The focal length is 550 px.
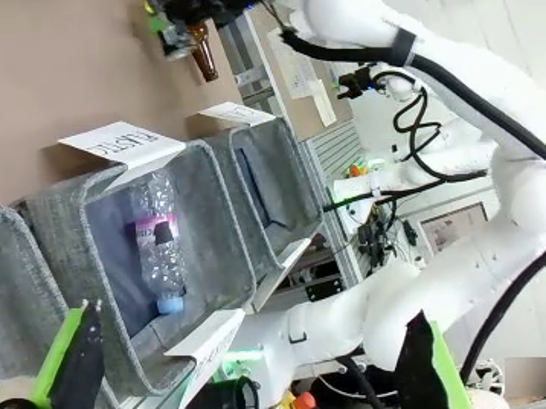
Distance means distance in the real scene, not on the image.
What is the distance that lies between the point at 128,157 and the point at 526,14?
3.930 metres

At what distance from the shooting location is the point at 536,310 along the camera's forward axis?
4374 mm

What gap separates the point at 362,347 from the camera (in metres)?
1.004

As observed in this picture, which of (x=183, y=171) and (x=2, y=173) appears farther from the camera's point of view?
(x=183, y=171)

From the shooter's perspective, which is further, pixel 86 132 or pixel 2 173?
pixel 86 132

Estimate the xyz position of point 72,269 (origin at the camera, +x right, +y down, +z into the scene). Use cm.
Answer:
(-18.8, 6.1, 49.1)

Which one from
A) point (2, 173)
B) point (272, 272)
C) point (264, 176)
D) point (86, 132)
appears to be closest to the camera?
point (2, 173)

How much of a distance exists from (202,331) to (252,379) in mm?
432

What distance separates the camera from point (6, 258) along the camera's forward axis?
0.419 meters

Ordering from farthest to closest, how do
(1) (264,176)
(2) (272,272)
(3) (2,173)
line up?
(1) (264,176) > (2) (272,272) > (3) (2,173)

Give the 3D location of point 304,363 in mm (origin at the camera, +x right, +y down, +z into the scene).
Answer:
(65, 314, 1057)

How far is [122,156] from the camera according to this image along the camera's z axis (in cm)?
58.2

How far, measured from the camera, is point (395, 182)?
266.5 cm

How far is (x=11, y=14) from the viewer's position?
60.8 cm

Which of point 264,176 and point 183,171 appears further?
point 264,176

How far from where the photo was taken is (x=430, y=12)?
12.686 feet

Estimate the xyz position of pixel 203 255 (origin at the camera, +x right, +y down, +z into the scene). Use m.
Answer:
(-0.098, 0.073, 0.775)

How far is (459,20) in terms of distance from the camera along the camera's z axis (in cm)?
381.6

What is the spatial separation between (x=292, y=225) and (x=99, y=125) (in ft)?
1.750

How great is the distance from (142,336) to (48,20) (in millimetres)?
438

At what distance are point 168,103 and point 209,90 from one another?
0.186m

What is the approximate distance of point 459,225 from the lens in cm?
348.7

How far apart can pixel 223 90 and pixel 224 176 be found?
1.259 feet
